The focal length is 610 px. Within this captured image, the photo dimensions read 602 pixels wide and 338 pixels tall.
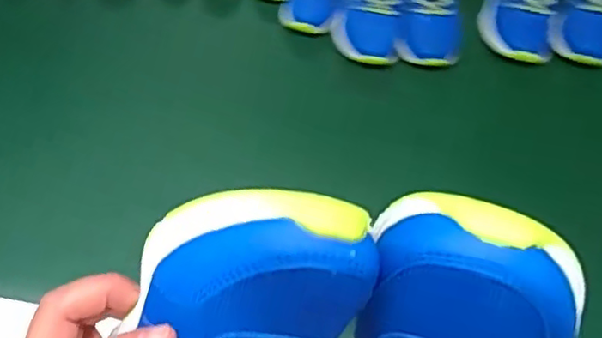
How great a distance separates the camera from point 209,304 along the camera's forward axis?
20.3 centimetres

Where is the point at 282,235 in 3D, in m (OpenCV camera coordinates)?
(-0.007, 0.021, 0.196)

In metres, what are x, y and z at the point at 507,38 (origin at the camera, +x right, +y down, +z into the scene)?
(0.263, -0.176, 0.874)

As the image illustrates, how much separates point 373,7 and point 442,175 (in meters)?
0.24

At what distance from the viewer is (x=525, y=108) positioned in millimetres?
876

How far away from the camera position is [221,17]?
2.799 ft

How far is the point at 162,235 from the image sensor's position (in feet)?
0.74

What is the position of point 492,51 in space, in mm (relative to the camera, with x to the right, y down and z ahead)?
(245, -159, 877)

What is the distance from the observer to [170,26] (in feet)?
2.77

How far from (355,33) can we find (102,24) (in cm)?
35.3

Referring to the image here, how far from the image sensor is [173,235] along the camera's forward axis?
0.725ft

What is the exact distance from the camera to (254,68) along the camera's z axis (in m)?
0.86

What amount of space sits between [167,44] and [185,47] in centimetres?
2.5

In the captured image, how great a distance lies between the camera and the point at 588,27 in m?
0.89

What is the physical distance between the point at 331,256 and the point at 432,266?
1.36 inches

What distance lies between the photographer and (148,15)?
2.765 feet

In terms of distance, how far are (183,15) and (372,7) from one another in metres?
0.26
